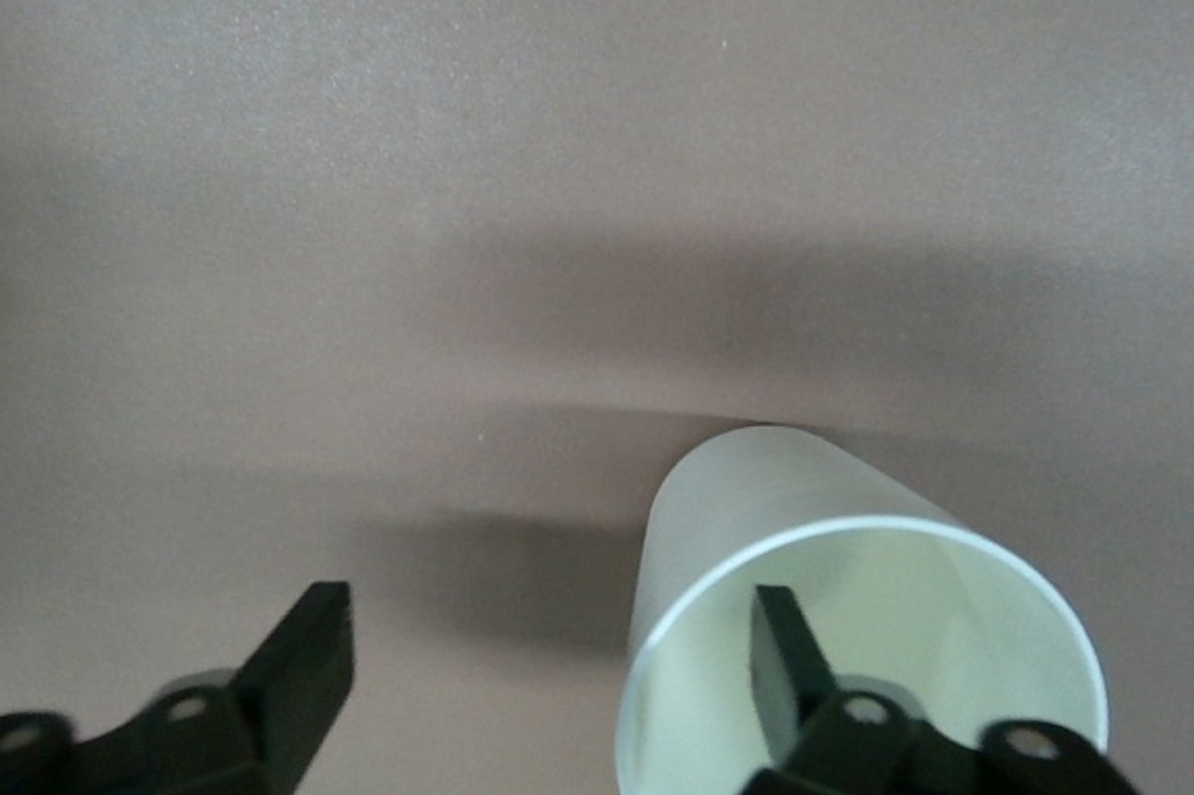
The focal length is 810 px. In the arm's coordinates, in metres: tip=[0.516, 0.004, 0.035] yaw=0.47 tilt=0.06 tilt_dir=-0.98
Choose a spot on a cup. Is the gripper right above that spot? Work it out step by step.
Cup: at (762, 512)
Going straight down, the gripper lands at: (559, 553)
Offset right in the image ≈ 0.039 m
Offset up in the image ≈ 0.035 m
Image right, in the arm's axes = (cos(yaw), sin(yaw)) = (cos(0.47), sin(0.47)) = (0.892, 0.453)
Image up, in the arm's axes = (-sin(yaw), cos(yaw)) = (-0.453, 0.892)
Move = offset right × image right + offset up × image up = 0.039 × (0.892, 0.453) + 0.035 × (-0.453, 0.892) = (0.019, 0.049) m
Target = tip + move = (0.516, 0.004) + (0.019, 0.049) = (0.535, 0.053) m
Length of the move = √(0.019² + 0.049²) = 0.053 m
Lined up (within 0.02 m)? 0.053 ≥ 0.02, so no
